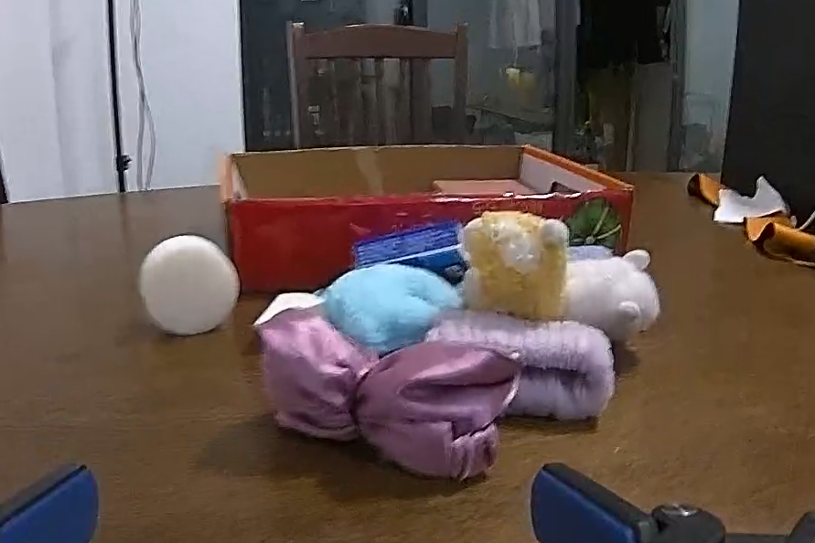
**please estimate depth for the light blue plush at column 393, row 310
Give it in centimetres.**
That's 38.4 centimetres.

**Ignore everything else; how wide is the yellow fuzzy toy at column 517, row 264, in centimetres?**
About 5.3 centimetres across.

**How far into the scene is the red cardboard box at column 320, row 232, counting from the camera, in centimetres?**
48.5 centimetres, roughly.

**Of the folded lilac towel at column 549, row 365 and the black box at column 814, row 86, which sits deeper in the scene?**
My answer is the black box.

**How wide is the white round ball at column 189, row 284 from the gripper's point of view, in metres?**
It measures about 0.062 metres.

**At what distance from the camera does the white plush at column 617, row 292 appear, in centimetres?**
The camera is 36.6 centimetres from the white plush at column 617, row 292.

